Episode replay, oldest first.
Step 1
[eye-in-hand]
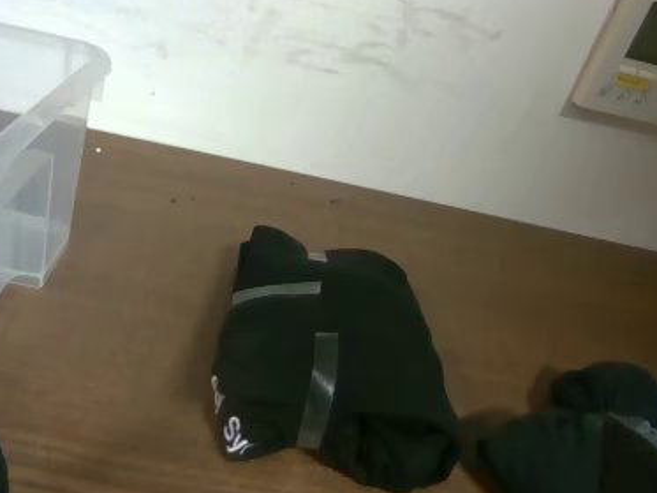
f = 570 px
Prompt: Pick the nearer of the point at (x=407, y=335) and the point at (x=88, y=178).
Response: Should be the point at (x=407, y=335).

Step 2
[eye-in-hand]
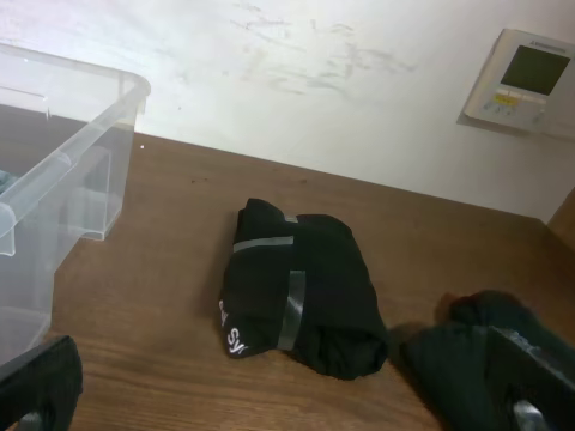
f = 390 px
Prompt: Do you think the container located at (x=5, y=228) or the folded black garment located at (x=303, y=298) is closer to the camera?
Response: The container is closer to the camera.

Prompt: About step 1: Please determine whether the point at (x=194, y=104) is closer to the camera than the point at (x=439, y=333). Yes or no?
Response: no

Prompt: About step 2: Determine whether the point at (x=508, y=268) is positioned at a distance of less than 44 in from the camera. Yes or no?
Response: yes

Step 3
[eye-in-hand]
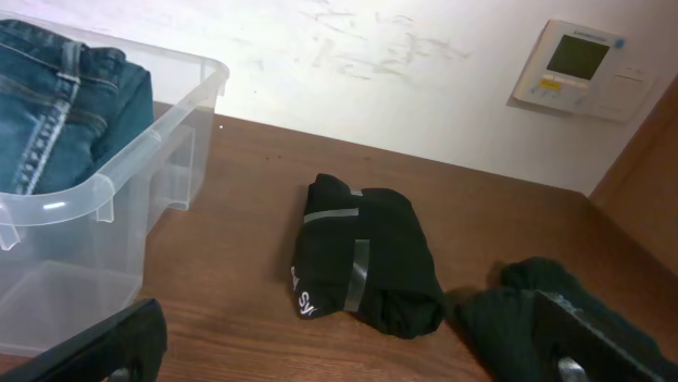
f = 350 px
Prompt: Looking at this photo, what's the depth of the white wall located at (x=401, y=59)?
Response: That's 21.8 in.

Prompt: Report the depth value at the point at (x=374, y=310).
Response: Estimated at 11.5 in.

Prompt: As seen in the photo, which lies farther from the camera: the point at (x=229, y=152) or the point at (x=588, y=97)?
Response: It would be the point at (x=588, y=97).

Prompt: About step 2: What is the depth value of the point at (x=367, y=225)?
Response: 20.7 in from the camera.

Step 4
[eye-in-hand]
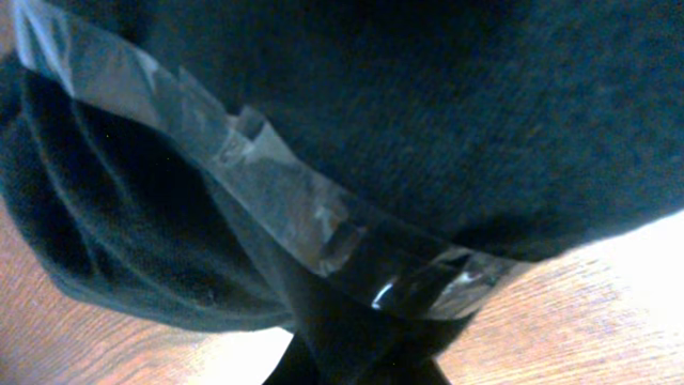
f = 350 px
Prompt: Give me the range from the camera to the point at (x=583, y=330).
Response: Looks like 4.0 in.

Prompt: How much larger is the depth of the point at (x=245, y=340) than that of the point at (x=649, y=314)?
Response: The point at (x=245, y=340) is 2.0 in farther back.

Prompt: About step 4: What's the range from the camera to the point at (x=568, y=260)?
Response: Roughly 3.6 in.

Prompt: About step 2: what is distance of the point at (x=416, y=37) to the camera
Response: The camera is 21.3 in from the point at (x=416, y=37).

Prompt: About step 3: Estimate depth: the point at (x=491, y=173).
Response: I'd say 26.4 in.

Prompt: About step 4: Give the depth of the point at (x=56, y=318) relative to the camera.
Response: 6.8 in.

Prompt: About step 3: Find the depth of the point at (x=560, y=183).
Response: Approximately 27.0 in.

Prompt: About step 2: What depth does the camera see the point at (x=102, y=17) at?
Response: 19.7 in or so.

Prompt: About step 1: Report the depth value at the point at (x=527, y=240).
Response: Approximately 25.4 in.

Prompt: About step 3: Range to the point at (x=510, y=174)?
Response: Somewhere near 26.5 in.

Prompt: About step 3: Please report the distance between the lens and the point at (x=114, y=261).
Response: Somewhere near 8.5 in.

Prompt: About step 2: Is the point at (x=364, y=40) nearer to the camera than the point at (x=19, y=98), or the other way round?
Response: Pretty sure it's the point at (x=19, y=98).

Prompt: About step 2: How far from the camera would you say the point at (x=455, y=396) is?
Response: I'd estimate 11.2 in.

